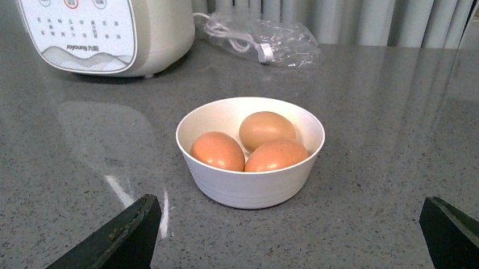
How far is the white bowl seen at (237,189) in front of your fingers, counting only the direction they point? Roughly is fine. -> 10 cm or so.
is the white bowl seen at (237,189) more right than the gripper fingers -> No
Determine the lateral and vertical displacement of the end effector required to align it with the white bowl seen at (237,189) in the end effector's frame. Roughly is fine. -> You'd move 2 cm left and 8 cm down.
